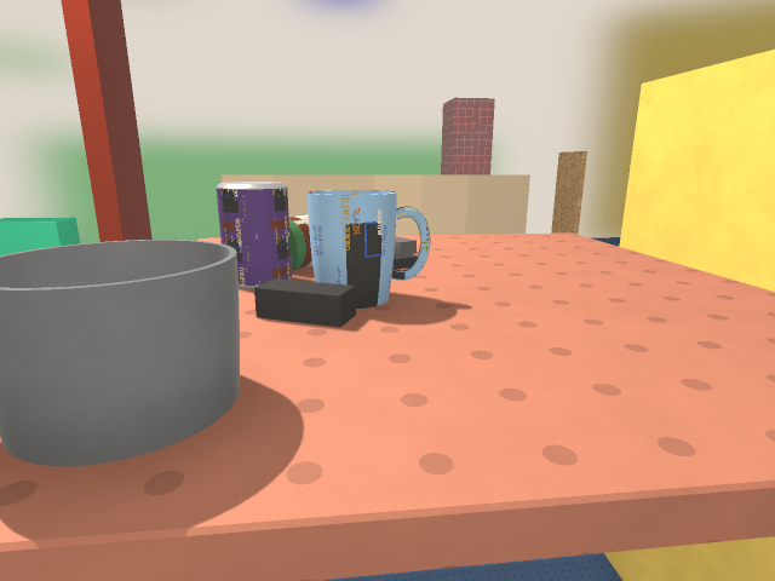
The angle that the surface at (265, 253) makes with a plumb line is 0 deg.
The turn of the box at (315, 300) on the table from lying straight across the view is 18 deg.
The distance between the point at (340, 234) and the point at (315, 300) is 0.065 m.
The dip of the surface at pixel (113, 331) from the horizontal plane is 88 deg.
